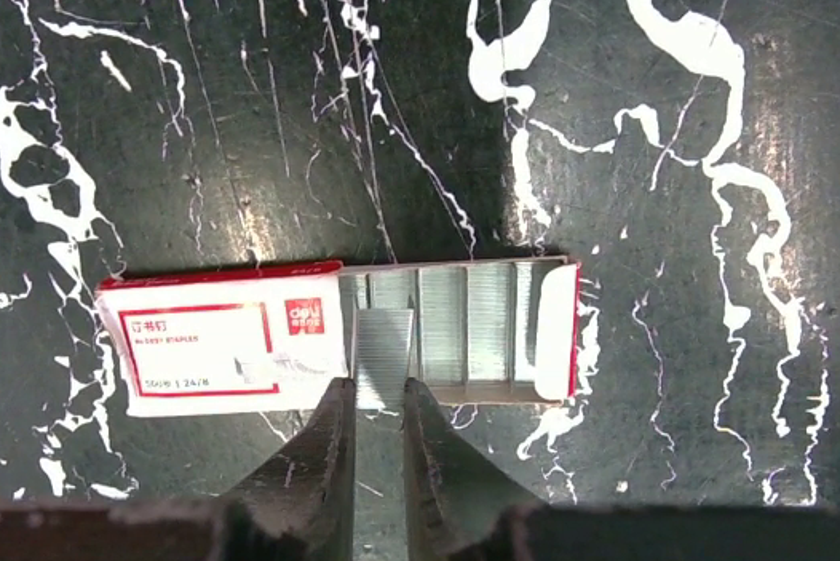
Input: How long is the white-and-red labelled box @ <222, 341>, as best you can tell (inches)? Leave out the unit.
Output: 2.5
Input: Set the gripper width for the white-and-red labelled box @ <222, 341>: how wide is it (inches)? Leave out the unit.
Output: 1.6
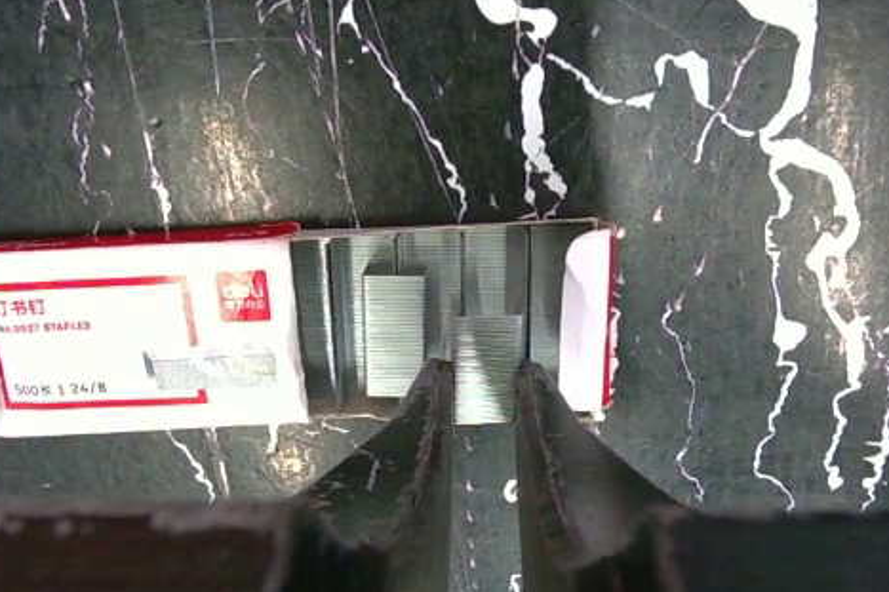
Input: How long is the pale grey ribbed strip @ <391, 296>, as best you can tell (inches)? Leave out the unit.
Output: 1.0
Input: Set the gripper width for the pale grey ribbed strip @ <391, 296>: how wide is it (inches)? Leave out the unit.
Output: 0.5
